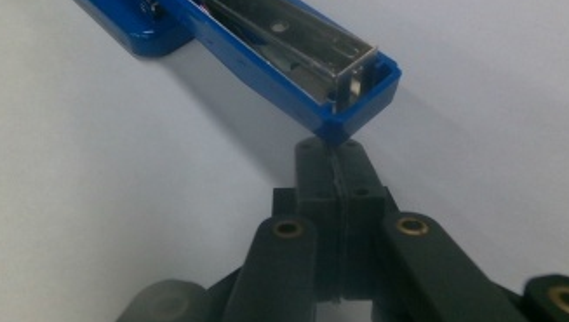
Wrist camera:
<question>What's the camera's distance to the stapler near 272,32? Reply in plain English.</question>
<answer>The stapler near 272,32 has a depth from the camera of 9.9 cm.</answer>
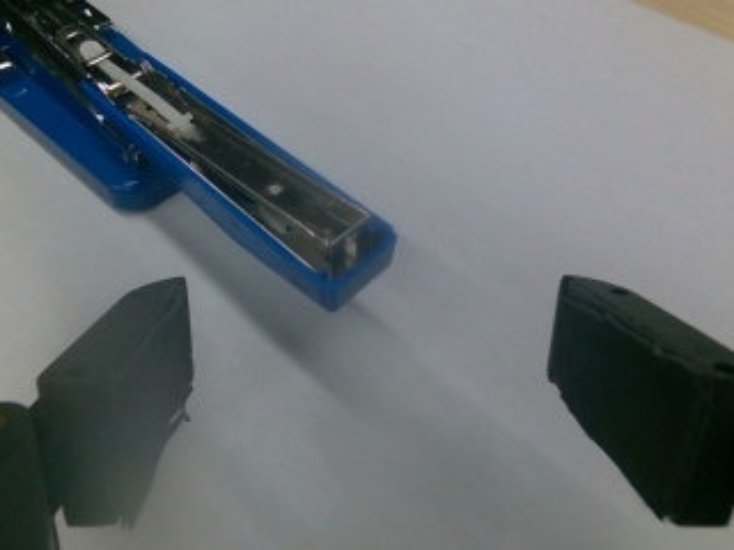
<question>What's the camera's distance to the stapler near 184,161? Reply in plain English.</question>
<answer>The stapler near 184,161 has a depth from the camera of 13.3 cm.</answer>
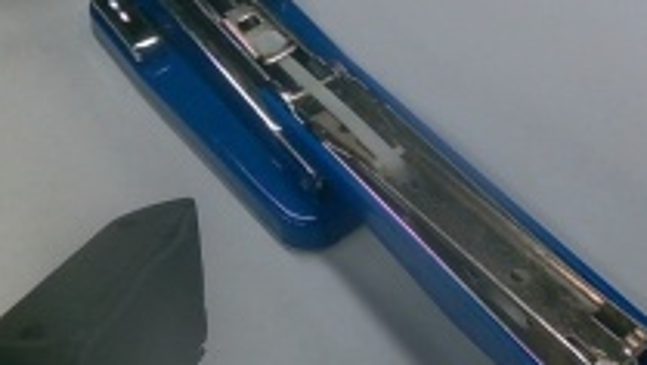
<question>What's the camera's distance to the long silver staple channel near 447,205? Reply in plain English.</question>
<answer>The long silver staple channel near 447,205 has a depth from the camera of 14.2 cm.</answer>
